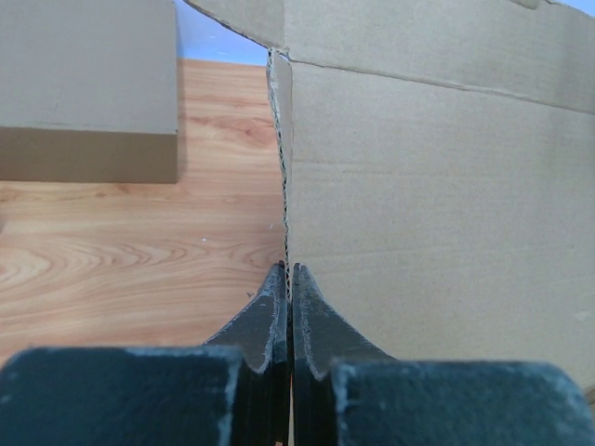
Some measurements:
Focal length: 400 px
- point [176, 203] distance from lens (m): 0.37
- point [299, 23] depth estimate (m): 0.16
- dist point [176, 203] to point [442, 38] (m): 0.27
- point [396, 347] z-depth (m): 0.18
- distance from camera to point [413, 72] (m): 0.18
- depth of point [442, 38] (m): 0.19
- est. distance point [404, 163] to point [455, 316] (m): 0.08
